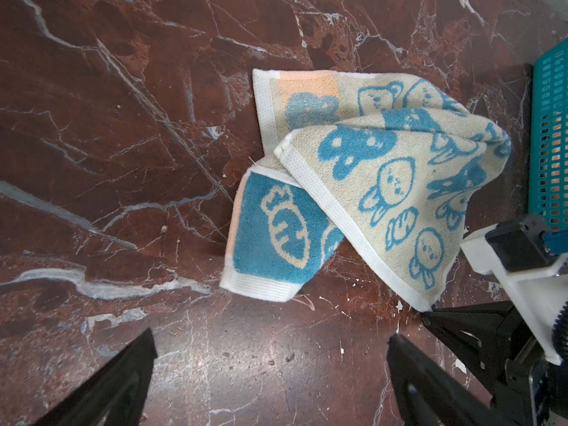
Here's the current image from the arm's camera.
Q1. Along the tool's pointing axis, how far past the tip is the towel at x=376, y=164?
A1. Approx. 13.4 cm.

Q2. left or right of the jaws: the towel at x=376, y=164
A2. Right.

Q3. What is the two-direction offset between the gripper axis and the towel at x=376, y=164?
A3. 9.2 cm to the right, then 3.1 cm up.

